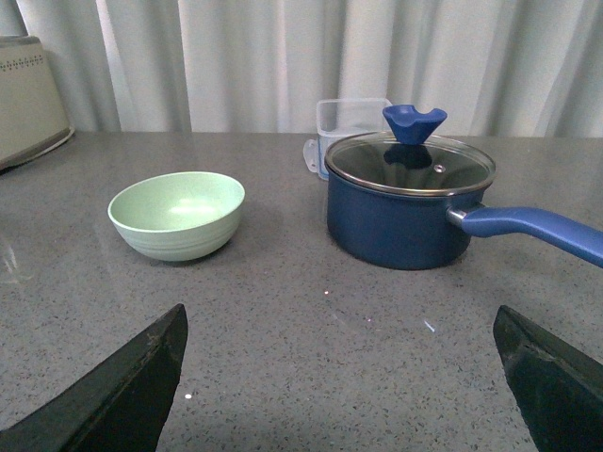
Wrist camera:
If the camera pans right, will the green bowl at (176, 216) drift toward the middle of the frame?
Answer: No
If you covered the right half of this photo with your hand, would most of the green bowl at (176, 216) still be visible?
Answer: Yes
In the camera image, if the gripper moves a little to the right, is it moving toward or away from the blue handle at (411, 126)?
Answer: Toward
